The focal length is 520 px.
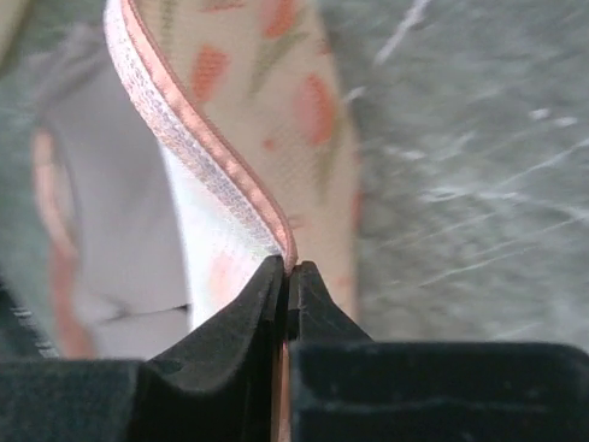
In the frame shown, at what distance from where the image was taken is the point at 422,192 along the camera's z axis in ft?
0.781

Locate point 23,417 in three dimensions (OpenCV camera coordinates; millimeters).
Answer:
(-16, 12, 32)

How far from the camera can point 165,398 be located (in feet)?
0.127

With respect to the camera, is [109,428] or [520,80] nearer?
[109,428]

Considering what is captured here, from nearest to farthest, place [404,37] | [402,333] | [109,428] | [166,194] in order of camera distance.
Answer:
[109,428]
[404,37]
[402,333]
[166,194]

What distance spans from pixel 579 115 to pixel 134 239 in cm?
22.8

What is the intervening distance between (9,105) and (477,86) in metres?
0.339

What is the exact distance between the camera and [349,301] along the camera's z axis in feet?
0.843

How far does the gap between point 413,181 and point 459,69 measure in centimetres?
5.3

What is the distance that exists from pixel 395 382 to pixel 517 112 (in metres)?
0.205

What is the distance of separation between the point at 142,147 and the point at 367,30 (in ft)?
0.427

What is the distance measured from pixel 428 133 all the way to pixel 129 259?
0.581 feet

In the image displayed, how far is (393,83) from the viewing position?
0.772 ft

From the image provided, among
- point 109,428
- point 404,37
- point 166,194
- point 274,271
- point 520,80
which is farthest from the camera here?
point 166,194

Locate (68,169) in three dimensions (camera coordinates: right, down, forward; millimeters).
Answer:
(-133, -31, 309)

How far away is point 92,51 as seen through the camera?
10.24 inches

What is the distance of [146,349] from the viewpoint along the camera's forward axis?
11.95 inches

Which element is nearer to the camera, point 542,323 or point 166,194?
point 542,323

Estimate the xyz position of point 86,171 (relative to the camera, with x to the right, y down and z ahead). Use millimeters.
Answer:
(-120, -29, 304)

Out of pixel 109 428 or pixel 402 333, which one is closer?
pixel 109 428

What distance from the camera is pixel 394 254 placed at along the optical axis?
0.822 ft

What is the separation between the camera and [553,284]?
0.707 feet

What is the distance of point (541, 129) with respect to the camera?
0.207m
